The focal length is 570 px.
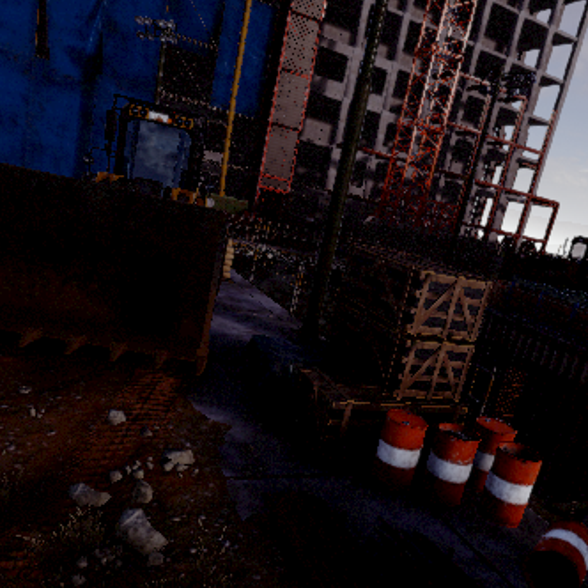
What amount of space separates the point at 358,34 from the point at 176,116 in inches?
1683

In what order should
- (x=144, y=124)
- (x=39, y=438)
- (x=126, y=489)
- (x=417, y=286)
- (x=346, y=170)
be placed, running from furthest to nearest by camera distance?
(x=144, y=124) > (x=346, y=170) > (x=417, y=286) > (x=39, y=438) > (x=126, y=489)

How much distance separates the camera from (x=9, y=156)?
4202cm

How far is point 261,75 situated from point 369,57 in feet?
121

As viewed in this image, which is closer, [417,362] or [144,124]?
[417,362]

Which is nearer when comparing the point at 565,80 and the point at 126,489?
the point at 126,489

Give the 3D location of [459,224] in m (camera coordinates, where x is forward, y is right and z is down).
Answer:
(30.59, 8.95, -3.61)

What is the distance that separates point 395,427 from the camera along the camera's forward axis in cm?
685

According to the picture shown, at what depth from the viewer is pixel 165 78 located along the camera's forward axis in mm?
50035

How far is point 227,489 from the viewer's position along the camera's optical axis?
6.22m

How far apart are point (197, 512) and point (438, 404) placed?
12.9ft

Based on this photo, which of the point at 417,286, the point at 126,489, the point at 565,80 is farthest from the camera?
the point at 565,80

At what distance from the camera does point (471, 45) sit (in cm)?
5508

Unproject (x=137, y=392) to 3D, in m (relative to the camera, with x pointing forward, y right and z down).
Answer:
(8.00, -2.19, 1.42)

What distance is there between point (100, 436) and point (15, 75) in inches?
1623

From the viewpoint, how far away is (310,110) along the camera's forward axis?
2167 inches

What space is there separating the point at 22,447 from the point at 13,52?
137 ft

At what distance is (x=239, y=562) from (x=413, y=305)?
13.3 feet

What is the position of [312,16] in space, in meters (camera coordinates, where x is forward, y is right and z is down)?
(46.15, 1.59, -20.85)

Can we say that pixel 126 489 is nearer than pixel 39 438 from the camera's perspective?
Yes

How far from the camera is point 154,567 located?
475cm

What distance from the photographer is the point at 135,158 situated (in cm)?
1451

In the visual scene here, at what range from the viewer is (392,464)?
22.6 feet
